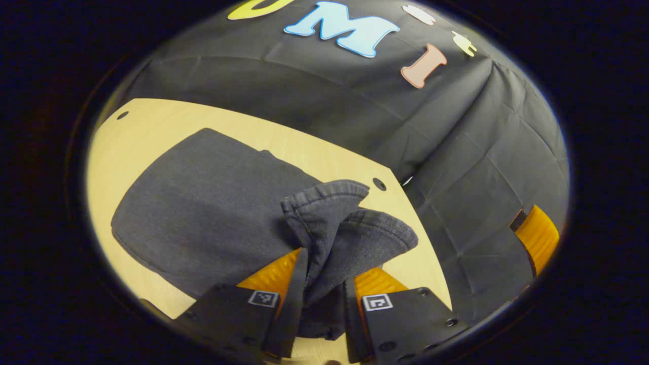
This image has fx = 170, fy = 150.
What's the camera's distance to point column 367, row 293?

Roughly 69 millimeters from the viewpoint.

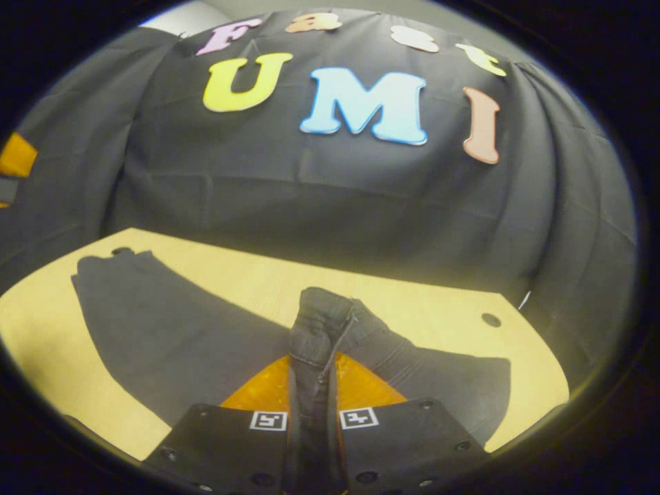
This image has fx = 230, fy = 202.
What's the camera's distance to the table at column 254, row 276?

Roughly 432 millimeters from the viewpoint.

